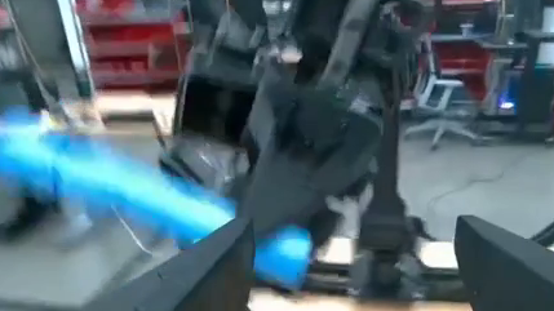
Query: Let me know the depth of pixel <198, 8>.
Result: approx. 4.83 m
Query: What's the z-distance of pixel <550, 137> from the camera?
Result: approx. 3.55 m
Query: If I'm looking through this camera, how far away is pixel <536, 65>?
Result: approx. 3.55 m
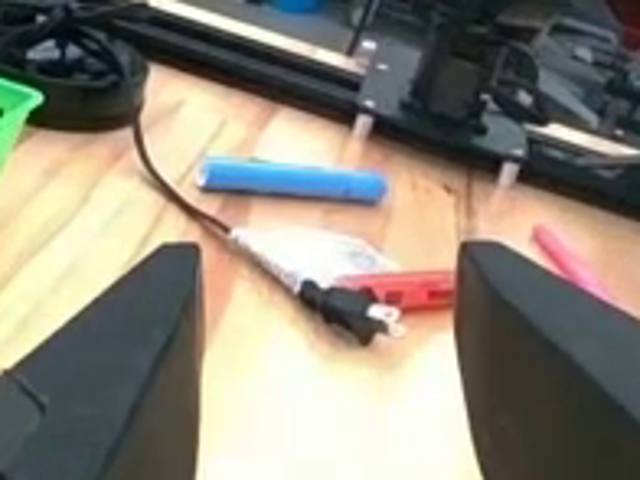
Query: Let me know the depth of pixel <207, 200>.
Result: approx. 0.58 m
Query: What's the z-distance of pixel <573, 413> from the camera?
Result: approx. 0.08 m
Query: If I'm looking through this camera, how far away is pixel <560, 465>?
Result: approx. 0.08 m
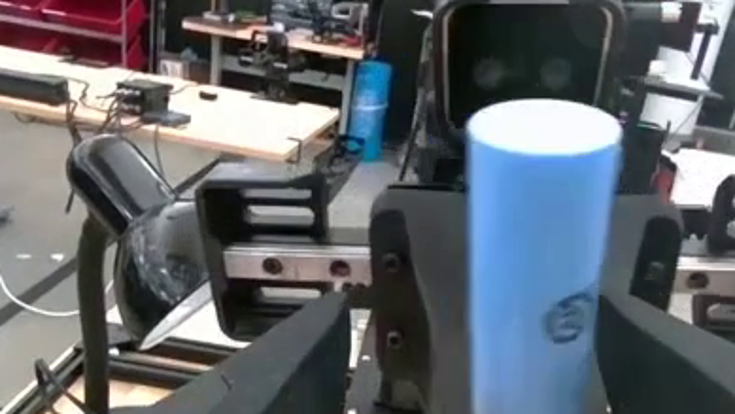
Query: Let me know the depth of pixel <393, 131>.
Result: approx. 4.67 m
Query: What's the z-distance of pixel <664, 322> from the camera?
Result: approx. 0.09 m
Query: If I'm looking through this camera, how far away is pixel <144, 386>?
Result: approx. 0.70 m
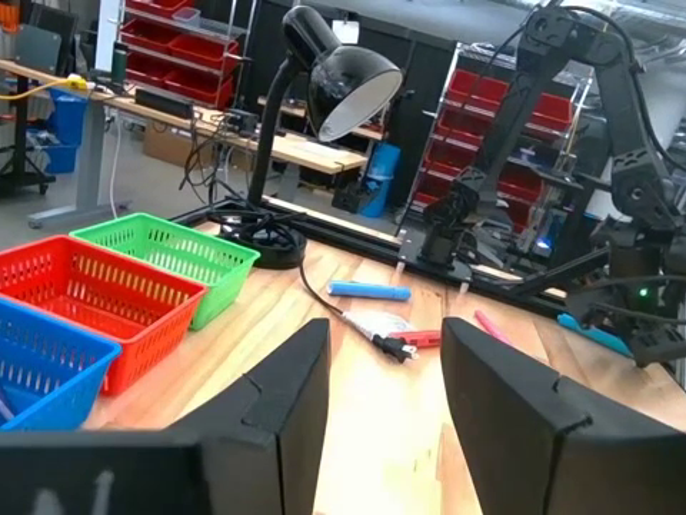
Query: Let me know the depth of pixel <433, 336>.
Result: approx. 0.53 m
Query: What's the z-distance of pixel <333, 163> from the camera?
Result: approx. 2.03 m
Query: If I'm looking through this camera, how far away is pixel <413, 459>?
Result: approx. 0.35 m
